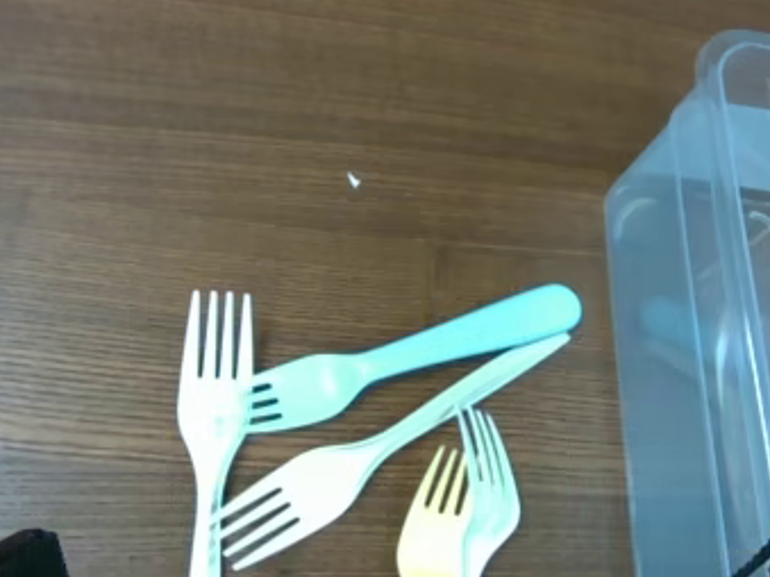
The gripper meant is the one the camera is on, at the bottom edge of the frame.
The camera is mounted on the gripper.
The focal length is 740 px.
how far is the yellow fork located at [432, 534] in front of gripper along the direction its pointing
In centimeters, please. roughly 13.9 centimeters
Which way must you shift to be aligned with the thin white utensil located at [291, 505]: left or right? left
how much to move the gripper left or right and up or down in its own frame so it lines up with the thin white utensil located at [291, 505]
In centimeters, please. left: 4.5 centimeters, then down: 11.2 centimeters
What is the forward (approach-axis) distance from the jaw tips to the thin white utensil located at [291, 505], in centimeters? roughly 13.9 centimeters
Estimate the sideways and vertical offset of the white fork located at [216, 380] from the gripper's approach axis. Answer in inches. left: 2.9 inches, then down: 2.9 inches
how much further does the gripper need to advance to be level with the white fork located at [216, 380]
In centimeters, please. roughly 16.5 centimeters
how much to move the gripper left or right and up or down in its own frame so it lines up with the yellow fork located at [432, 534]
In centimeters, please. right: 0.6 centimeters, then down: 12.6 centimeters
